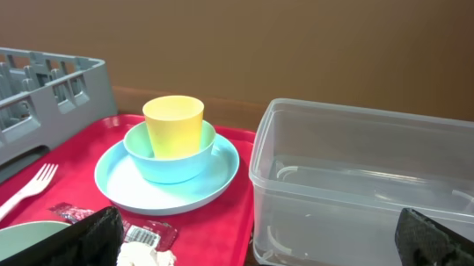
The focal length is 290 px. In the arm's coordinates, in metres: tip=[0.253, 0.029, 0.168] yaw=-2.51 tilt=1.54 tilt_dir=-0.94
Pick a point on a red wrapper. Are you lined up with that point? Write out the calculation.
Red wrapper: at (155, 233)
Where the gripper would land if lowered vertically: below the picture
Offset right in the picture ≈ -0.097 m
Offset up in the picture ≈ 0.139 m
Picture right, in the arm's axes = (cos(yaw), sin(yaw)) = (cos(-2.51), sin(-2.51)) = (-0.807, -0.590)
Picture up, in the arm's axes = (-sin(yaw), cos(yaw)) = (0.590, -0.807)
Move = offset right · picture right + offset up · picture up = -0.097 · (-0.807, -0.590) + 0.139 · (0.590, -0.807) = (0.160, -0.055) m
Target = tip + move = (0.253, 0.029) + (0.160, -0.055) = (0.413, -0.026) m
Distance to move = √(0.160² + (-0.055)²) = 0.169 m
Lined up (within 0.02 m)? 0.169 ≥ 0.02, so no
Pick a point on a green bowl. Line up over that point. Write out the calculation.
Green bowl: at (10, 240)
Where the gripper would land if lowered vertically: below the picture
Offset right in the picture ≈ -0.199 m
Offset up in the picture ≈ 0.095 m
Picture right, in the arm's axes = (cos(yaw), sin(yaw)) = (cos(-2.51), sin(-2.51)) = (-0.807, -0.590)
Picture up, in the arm's axes = (-sin(yaw), cos(yaw)) = (0.590, -0.807)
Move = offset right · picture right + offset up · picture up = -0.199 · (-0.807, -0.590) + 0.095 · (0.590, -0.807) = (0.217, 0.041) m
Target = tip + move = (0.253, 0.029) + (0.217, 0.041) = (0.470, 0.070) m
Distance to move = √(0.217² + 0.041²) = 0.221 m
Lined up before the move (within 0.02 m)? 0.221 ≥ 0.02, so no
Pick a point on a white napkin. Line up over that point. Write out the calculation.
White napkin: at (142, 262)
Where the gripper would land if lowered vertically: below the picture
Offset right in the picture ≈ -0.087 m
Offset up in the picture ≈ 0.083 m
Picture right, in the arm's axes = (cos(yaw), sin(yaw)) = (cos(-2.51), sin(-2.51)) = (-0.807, -0.590)
Picture up, in the arm's axes = (-sin(yaw), cos(yaw)) = (0.590, -0.807)
Move = offset right · picture right + offset up · picture up = -0.087 · (-0.807, -0.590) + 0.083 · (0.590, -0.807) = (0.119, -0.016) m
Target = tip + move = (0.253, 0.029) + (0.119, -0.016) = (0.372, 0.013) m
Distance to move = √(0.119² + (-0.016)²) = 0.120 m
Lined up before the move (within 0.02 m)? 0.120 ≥ 0.02, so no
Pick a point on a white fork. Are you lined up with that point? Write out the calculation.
White fork: at (32, 189)
Where the gripper would land if lowered vertically: below the picture
Offset right in the picture ≈ -0.262 m
Offset up in the picture ≈ 0.192 m
Picture right, in the arm's axes = (cos(yaw), sin(yaw)) = (cos(-2.51), sin(-2.51)) = (-0.807, -0.590)
Picture up, in the arm's axes = (-sin(yaw), cos(yaw)) = (0.590, -0.807)
Move = offset right · picture right + offset up · picture up = -0.262 · (-0.807, -0.590) + 0.192 · (0.590, -0.807) = (0.325, 0.000) m
Target = tip + move = (0.253, 0.029) + (0.325, 0.000) = (0.578, 0.029) m
Distance to move = √(0.325² + 0.000²) = 0.325 m
Lined up (within 0.02 m)? 0.325 ≥ 0.02, so no
